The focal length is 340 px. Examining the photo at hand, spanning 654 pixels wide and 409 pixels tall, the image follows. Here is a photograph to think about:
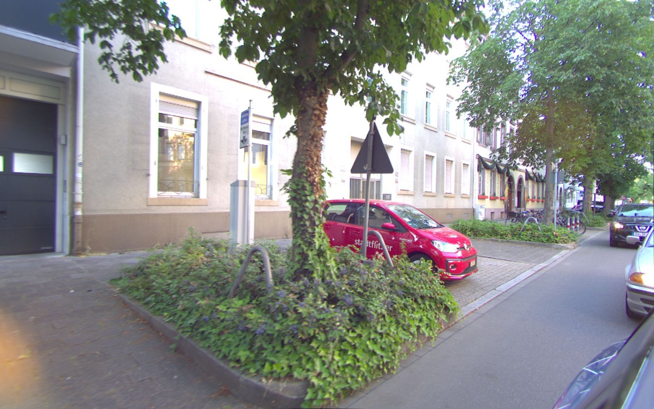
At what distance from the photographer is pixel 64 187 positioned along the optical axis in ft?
23.6

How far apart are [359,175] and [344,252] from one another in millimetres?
7911

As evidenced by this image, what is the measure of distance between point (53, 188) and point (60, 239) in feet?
3.38

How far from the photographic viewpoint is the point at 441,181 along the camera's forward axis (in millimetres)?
19056

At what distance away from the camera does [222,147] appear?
367 inches

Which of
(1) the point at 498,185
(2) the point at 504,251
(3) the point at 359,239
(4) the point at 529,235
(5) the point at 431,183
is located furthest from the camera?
(1) the point at 498,185

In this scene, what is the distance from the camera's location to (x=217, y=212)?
9193mm

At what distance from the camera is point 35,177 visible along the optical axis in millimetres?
6989

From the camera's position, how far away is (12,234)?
6.73 metres

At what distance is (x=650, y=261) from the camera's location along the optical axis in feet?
13.9

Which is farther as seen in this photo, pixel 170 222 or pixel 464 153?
pixel 464 153

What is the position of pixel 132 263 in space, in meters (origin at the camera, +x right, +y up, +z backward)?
(-3.61, -1.14, -6.42)

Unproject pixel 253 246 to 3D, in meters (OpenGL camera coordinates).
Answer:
(-1.17, -0.75, -5.75)

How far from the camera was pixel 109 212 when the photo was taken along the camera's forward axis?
740 cm

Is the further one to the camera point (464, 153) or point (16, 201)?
point (464, 153)

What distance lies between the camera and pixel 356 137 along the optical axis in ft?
46.1

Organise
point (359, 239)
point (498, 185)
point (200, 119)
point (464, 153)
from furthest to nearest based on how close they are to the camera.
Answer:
point (498, 185) > point (464, 153) > point (200, 119) > point (359, 239)

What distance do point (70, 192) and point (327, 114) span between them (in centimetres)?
612

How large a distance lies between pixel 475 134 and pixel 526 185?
1377 cm

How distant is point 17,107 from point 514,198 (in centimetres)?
3312

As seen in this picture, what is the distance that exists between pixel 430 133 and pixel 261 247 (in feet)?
47.5

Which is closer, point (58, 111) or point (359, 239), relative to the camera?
point (359, 239)

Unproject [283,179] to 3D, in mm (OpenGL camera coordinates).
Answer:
(-1265, 650, -10805)
